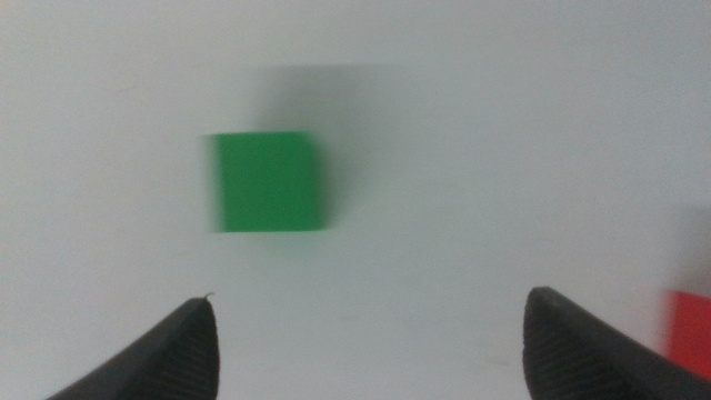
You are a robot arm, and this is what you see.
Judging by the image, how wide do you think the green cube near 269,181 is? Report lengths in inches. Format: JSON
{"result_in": 1.9}
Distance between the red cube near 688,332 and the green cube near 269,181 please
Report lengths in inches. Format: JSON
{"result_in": 9.0}
